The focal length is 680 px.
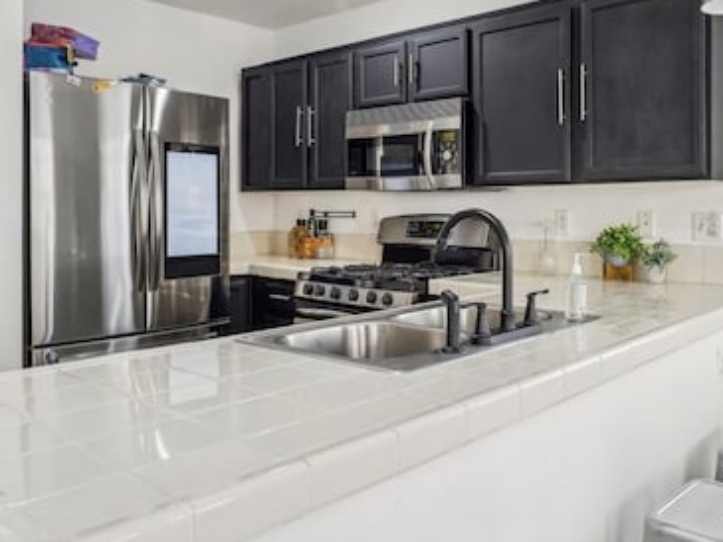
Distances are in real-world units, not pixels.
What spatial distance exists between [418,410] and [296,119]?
330 centimetres

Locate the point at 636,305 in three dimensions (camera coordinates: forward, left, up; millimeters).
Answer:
(2141, -892, -112)

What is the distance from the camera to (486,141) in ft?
10.2

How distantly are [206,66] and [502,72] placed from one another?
86.3 inches

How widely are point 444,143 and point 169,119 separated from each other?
1309 millimetres

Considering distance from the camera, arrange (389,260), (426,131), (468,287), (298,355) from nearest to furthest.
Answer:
(298,355), (468,287), (426,131), (389,260)

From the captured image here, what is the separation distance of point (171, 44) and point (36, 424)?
3623mm

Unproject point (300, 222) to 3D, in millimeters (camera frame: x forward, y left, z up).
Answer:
(4664, 404, 336)

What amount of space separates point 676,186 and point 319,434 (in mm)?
2374

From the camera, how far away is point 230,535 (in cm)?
81

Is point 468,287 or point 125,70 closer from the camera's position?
point 468,287

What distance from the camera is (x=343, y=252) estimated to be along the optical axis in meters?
4.38

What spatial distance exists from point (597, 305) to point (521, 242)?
1211 millimetres

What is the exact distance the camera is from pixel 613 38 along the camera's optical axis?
8.54 feet

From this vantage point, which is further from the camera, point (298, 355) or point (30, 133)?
point (30, 133)

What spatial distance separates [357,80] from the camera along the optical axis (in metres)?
3.74

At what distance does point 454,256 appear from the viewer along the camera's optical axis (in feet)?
11.7

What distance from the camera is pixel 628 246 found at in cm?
280

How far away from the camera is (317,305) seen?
3421mm

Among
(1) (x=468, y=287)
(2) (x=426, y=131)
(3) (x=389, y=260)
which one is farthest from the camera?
(3) (x=389, y=260)

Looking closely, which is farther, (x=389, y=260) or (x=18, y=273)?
(x=389, y=260)

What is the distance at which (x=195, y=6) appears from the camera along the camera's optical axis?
165 inches

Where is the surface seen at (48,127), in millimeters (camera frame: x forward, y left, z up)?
(2882, 1265, 593)
